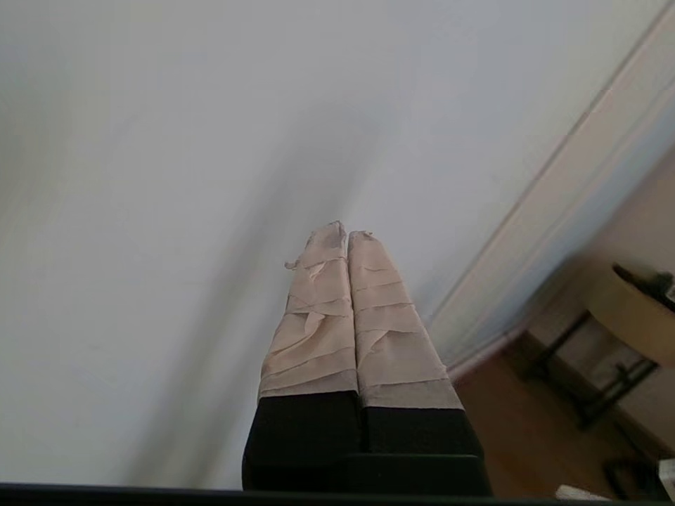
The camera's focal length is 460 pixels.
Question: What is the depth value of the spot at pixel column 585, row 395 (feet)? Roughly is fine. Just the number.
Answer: 7

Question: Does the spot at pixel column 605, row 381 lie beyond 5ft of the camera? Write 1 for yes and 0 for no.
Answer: 1

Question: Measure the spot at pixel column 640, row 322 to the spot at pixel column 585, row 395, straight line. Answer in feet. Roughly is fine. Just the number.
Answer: 2

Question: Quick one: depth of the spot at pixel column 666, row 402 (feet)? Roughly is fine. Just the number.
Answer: 7

